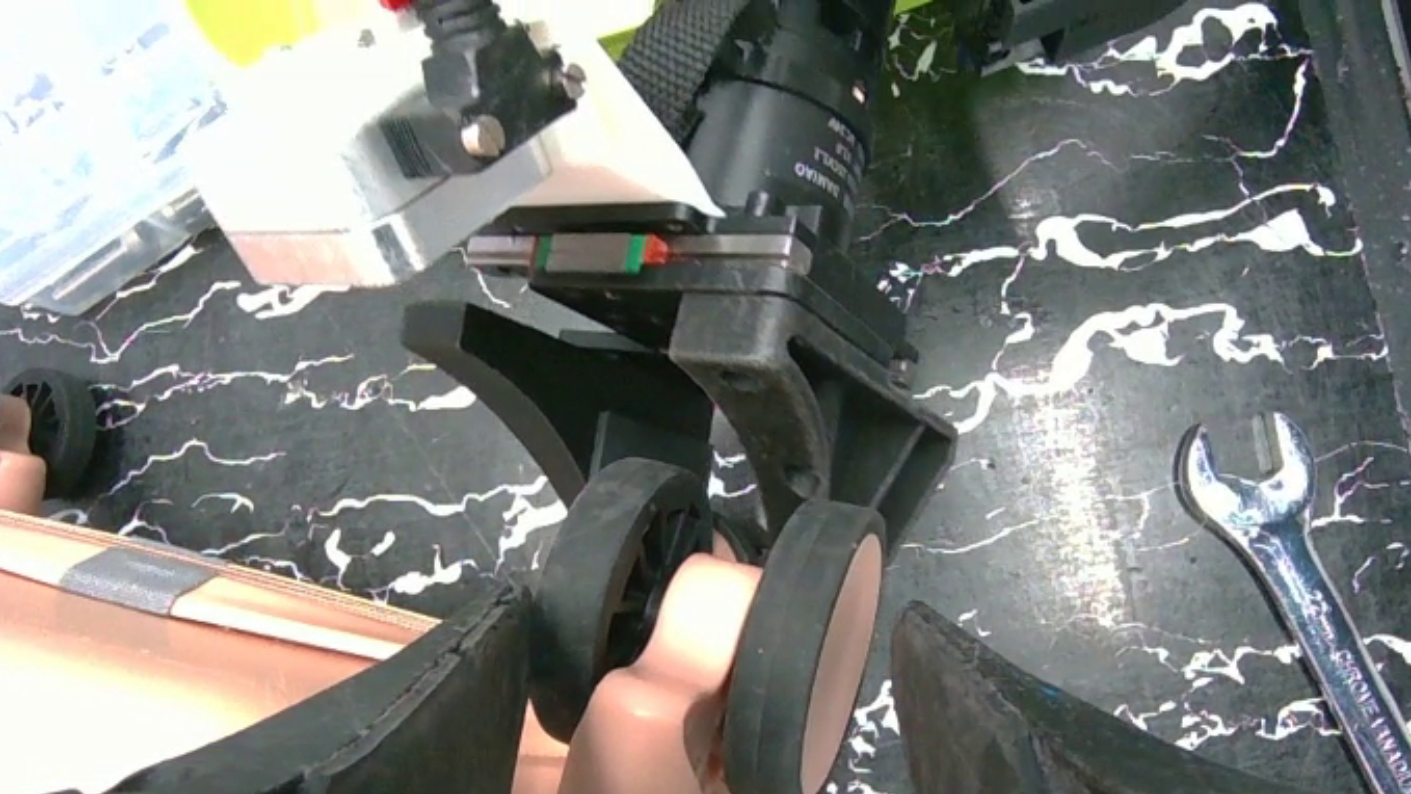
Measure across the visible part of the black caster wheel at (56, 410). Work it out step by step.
Actual size ≈ 4.7 cm
Opposite edges: (40, 368), (82, 479)
Size in the image = √((82 − 40)² + (479 − 368)²) = 119 px
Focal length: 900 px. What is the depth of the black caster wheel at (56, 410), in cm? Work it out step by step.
Depth = focal length × actual size / size in the image = 900 × 4.7 / 119 = 35.5 cm
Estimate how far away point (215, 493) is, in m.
0.368
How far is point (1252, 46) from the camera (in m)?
0.325
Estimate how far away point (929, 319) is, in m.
0.334
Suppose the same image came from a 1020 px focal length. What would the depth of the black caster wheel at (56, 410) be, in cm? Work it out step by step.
Depth = focal length × actual size / size in the image = 1020 × 4.7 / 119 = 40.3 cm
